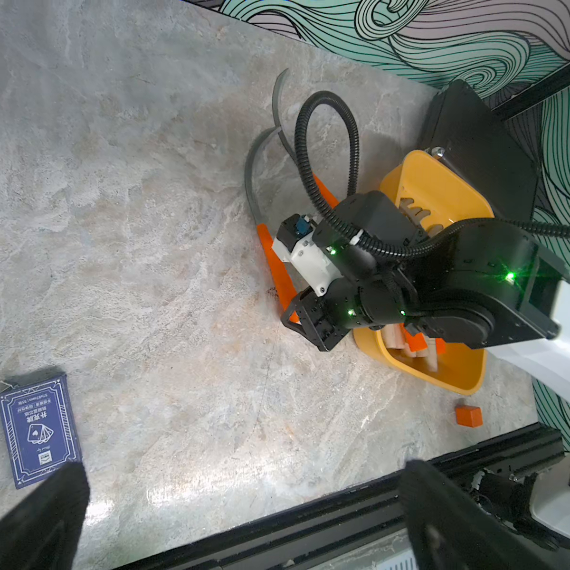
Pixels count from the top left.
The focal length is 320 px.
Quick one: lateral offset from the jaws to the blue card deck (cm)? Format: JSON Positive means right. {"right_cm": -21}
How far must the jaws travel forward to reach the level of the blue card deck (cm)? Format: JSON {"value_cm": 18}
